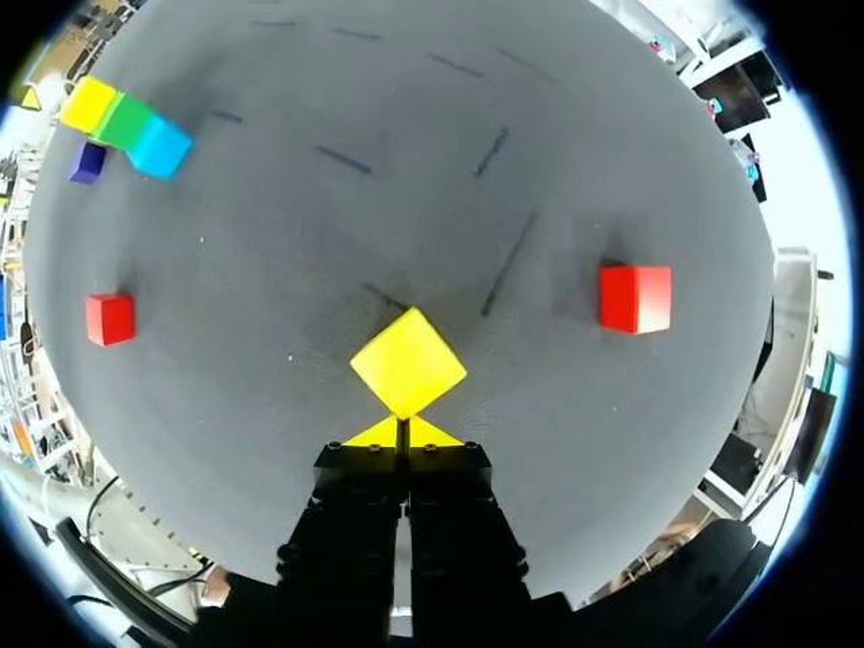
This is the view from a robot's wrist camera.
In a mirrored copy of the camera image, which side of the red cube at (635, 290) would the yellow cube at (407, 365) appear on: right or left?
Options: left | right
right
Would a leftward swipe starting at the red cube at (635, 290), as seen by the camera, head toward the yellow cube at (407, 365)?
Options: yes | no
yes
